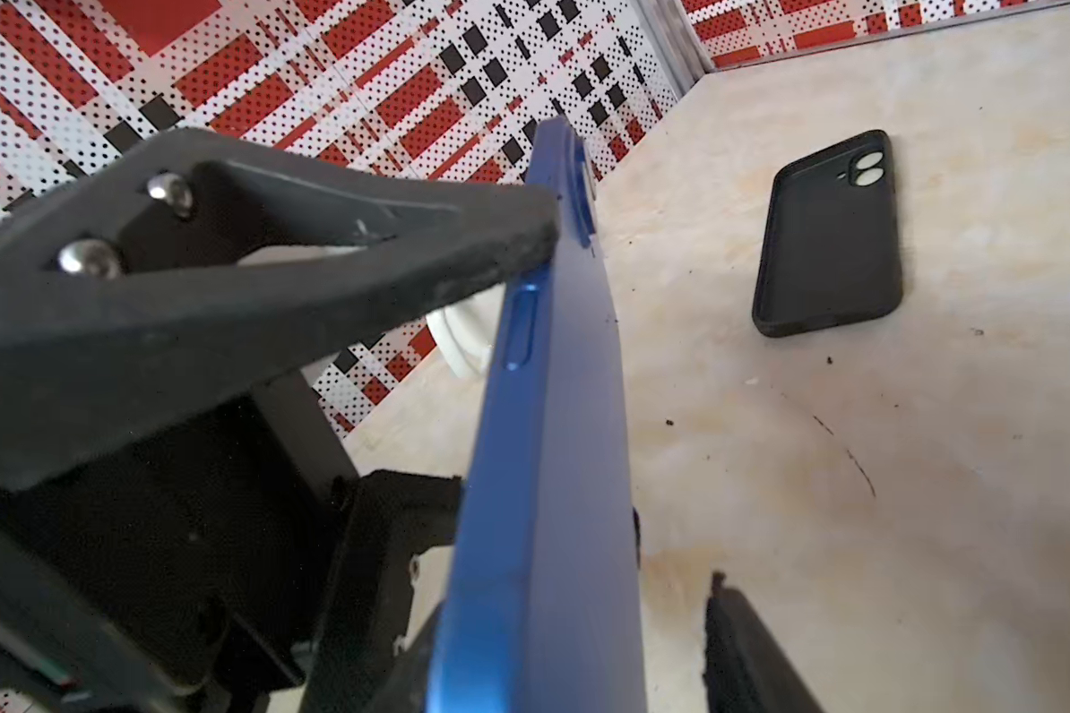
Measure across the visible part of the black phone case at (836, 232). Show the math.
Actual size: about 7.6 cm
Opposite edges: (765, 237), (897, 229)
Size in pixels = sqrt((897 - 765)^2 + (237 - 229)^2) = 132 px
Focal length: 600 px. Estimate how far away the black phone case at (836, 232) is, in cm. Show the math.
Distance = focal length * actual size / size in pixels = 600 * 7.6 / 132 = 34.5 cm
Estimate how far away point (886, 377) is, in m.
0.264
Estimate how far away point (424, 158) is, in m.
0.592
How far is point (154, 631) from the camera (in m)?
0.096
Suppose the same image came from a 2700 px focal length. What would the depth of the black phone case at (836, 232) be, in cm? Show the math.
Distance = focal length * actual size / size in pixels = 2700 * 7.6 / 132 = 155.5 cm
